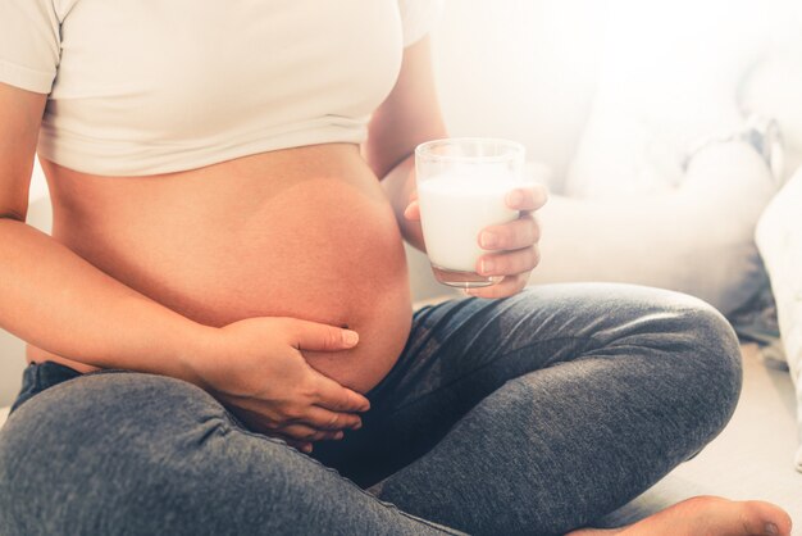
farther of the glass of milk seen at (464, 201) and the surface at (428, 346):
the surface at (428, 346)
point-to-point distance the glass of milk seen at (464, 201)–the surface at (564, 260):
39.8 cm
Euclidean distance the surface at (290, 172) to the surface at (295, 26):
10.1 cm
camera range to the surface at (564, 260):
117.7 cm
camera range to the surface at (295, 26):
84.0 cm
